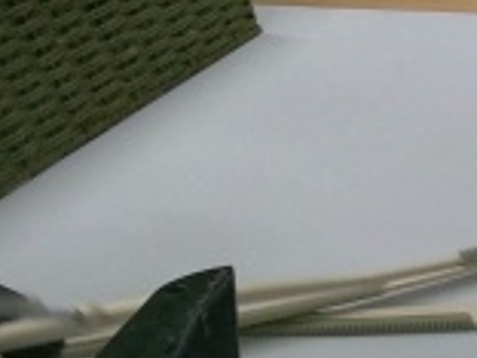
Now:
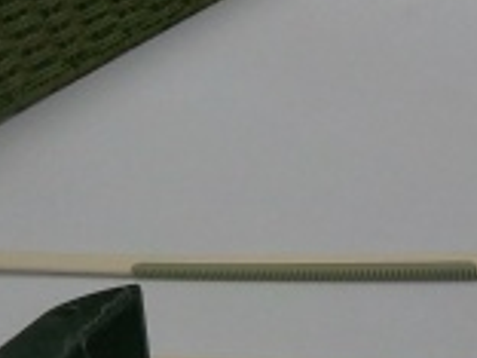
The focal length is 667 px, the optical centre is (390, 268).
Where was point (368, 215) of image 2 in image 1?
[369, 270]
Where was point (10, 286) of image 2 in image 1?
hidden
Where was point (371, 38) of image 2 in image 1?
[364, 94]
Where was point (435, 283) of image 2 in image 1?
[434, 334]
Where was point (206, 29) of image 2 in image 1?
[207, 89]
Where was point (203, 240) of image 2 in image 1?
hidden
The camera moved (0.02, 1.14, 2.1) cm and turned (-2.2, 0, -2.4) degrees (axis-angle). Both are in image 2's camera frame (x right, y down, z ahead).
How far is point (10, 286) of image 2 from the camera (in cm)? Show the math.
Match in image 1: hidden, so can't triangulate
Estimated depth ≈ 29.6 cm
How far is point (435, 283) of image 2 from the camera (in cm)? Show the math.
Match in image 1: (434, 334)
Lens distortion: small
Corrected for the turn = (434, 334) rotated by (2.2, 0, 2.4) degrees = (432, 310)
Parallax in y = 310 - 283 = 27 px
Pixels from centre = 310 - 268 = 42 px
Depth = (focal length × move down - pixels from centre × move ahead) / parallax = (667 × 1.14 - 42 × 2.1) / 27 = (760.38 - 88.2) / 27 = 672.18 / 27 = 24.9 cm
